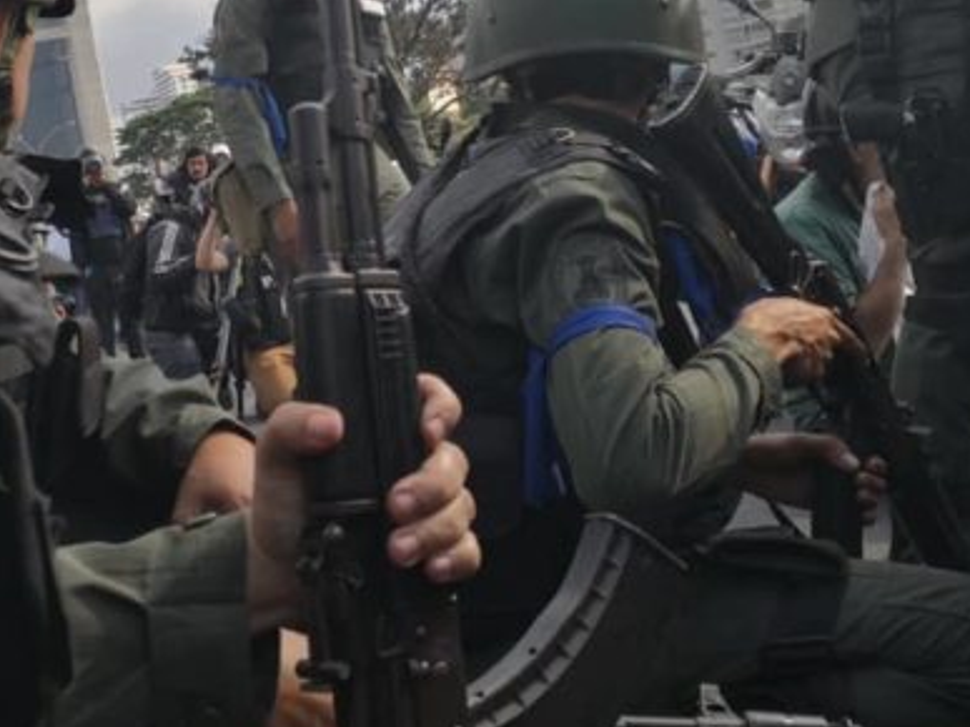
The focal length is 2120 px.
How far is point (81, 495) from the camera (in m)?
1.493
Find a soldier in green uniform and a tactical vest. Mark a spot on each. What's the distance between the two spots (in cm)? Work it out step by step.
Soldier in green uniform: pixel (71, 399), depth ≈ 143.1 cm
Tactical vest: pixel (507, 354), depth ≈ 177.7 cm
Offset across the image ≈ 32.9 cm
Depth offset = 177.7 - 143.1 = 34.6 cm
Straight-line distance = √(offset across the image² + depth offset²) = √(32.9² + 34.6²) = 47.7 cm
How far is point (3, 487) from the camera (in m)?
1.077
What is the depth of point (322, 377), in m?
1.292
